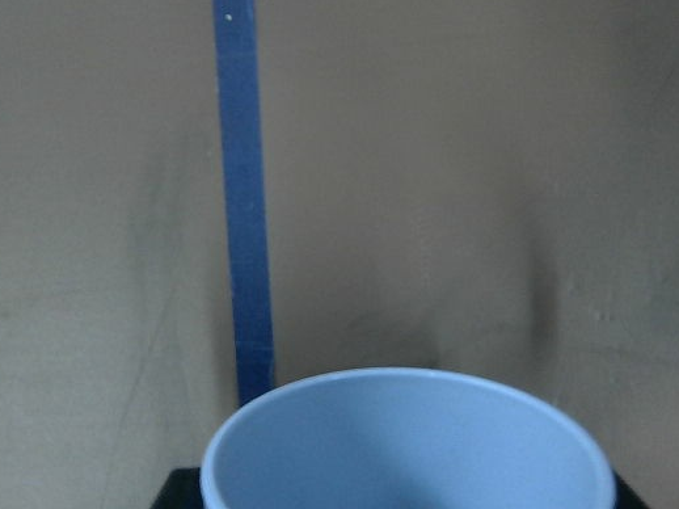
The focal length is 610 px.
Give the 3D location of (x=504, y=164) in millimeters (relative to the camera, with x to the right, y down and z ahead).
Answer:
(43, -23, 159)

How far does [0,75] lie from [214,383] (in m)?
0.095

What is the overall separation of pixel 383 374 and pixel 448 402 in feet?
0.057

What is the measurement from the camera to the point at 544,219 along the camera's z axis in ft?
0.530

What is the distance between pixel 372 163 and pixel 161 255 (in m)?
0.060

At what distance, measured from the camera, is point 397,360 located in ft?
0.539

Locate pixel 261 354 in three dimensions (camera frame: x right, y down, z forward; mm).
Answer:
(-21, 27, 162)

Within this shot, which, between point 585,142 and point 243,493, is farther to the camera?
point 585,142

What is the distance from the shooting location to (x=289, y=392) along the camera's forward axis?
147 mm

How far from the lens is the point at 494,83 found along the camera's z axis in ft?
0.514

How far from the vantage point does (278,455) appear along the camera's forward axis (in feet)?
0.466

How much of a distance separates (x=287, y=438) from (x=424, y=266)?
5.6 cm

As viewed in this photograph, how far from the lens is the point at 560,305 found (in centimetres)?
16.5

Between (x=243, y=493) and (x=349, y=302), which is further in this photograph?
(x=349, y=302)

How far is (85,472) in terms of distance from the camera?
0.164 m

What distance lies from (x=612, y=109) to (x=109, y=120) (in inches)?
5.09

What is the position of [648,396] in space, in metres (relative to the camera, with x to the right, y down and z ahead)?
(0.086, 0.040, 0.169)

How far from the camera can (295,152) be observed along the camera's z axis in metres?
0.156

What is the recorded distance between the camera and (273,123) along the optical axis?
15.5 cm

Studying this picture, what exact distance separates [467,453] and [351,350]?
1.55 inches
